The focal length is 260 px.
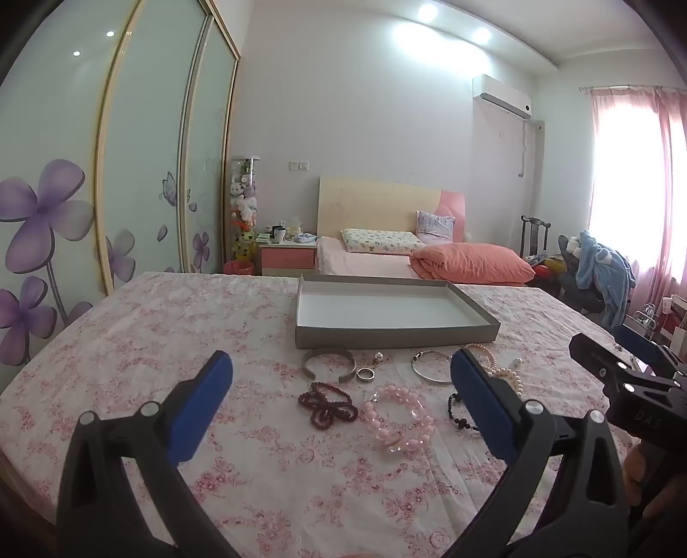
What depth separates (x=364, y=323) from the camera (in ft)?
1.42

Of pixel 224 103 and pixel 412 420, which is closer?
pixel 412 420

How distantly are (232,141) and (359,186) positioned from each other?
128.4cm

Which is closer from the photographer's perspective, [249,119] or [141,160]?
[141,160]

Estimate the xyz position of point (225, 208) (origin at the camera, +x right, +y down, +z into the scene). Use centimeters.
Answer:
(-110.4, -67.4, 225.8)

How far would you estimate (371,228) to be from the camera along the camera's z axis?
8.009ft

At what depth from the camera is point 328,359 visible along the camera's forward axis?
0.34 metres

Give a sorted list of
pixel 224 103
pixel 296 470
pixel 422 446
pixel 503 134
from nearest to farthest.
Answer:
pixel 296 470 → pixel 422 446 → pixel 224 103 → pixel 503 134

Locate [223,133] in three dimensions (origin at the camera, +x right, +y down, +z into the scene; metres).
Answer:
(-1.068, -1.314, 1.928)

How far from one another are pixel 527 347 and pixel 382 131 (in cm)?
241.3

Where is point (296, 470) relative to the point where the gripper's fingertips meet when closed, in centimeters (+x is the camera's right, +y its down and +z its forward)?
(-3.8, 12.5, 4.6)

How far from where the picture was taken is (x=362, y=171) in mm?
2341

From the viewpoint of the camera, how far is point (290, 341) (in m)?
0.37

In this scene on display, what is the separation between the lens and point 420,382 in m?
0.30

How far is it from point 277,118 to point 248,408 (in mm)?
2487

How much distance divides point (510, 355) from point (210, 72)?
7.468 ft

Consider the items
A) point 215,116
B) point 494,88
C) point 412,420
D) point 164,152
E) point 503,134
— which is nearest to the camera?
point 412,420

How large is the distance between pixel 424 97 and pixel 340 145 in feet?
3.50

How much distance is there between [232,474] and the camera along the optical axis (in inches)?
6.31

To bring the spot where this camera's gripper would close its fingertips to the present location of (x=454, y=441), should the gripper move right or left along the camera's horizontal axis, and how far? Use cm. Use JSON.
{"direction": "right", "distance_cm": 11.1}

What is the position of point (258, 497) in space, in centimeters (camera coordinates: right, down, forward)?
(-6.5, 16.9, 14.6)

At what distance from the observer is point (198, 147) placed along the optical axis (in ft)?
4.83

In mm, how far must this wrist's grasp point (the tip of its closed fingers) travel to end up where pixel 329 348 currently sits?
226

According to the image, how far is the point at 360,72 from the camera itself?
1.98 metres

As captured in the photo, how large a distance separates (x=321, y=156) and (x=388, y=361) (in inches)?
90.28

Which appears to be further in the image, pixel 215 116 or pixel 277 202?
pixel 277 202

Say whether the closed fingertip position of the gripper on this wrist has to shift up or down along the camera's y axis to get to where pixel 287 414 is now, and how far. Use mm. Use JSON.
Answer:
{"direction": "down", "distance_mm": 101}
